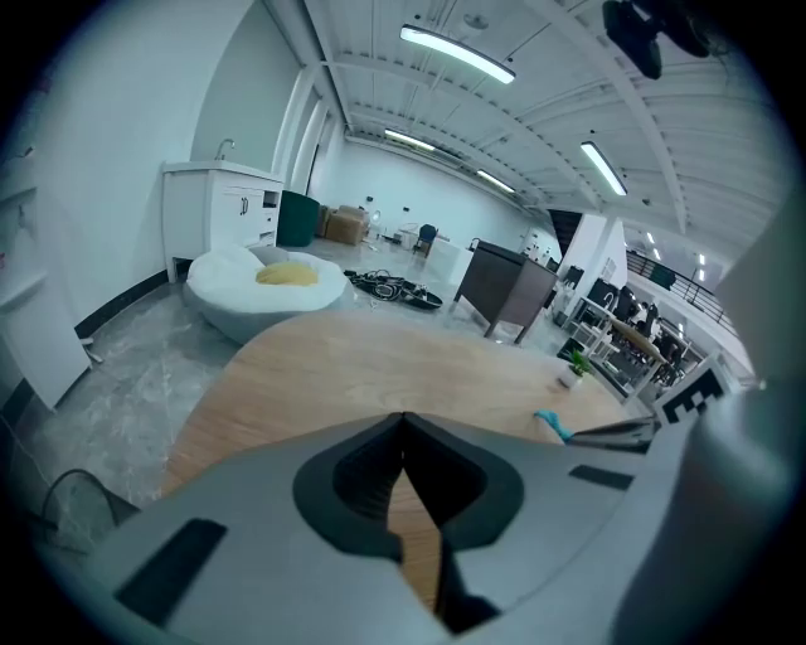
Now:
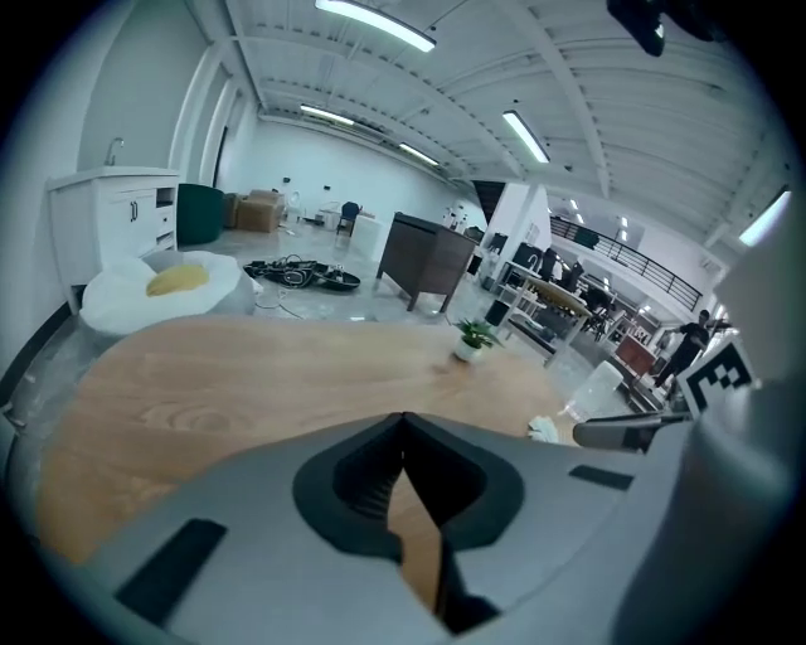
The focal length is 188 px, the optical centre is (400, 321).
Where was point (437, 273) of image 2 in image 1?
[518, 304]
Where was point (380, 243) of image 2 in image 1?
[460, 267]
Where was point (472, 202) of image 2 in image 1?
[547, 231]
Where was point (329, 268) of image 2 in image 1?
[416, 287]
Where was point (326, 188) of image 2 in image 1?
[406, 209]
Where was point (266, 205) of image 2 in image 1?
[354, 221]
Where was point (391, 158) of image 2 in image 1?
[468, 183]
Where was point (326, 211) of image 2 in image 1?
[405, 231]
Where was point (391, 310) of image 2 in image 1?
[469, 334]
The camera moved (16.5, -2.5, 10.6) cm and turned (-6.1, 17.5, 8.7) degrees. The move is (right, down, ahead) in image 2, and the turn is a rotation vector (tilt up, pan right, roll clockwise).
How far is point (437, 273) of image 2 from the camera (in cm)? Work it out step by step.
Match in image 1: (518, 304)
Lens distortion: too large to triangulate
Estimated depth ~ 153.9 cm
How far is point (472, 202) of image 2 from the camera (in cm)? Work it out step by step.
Match in image 1: (547, 231)
Lens distortion: too large to triangulate
Estimated depth ~ 505.8 cm
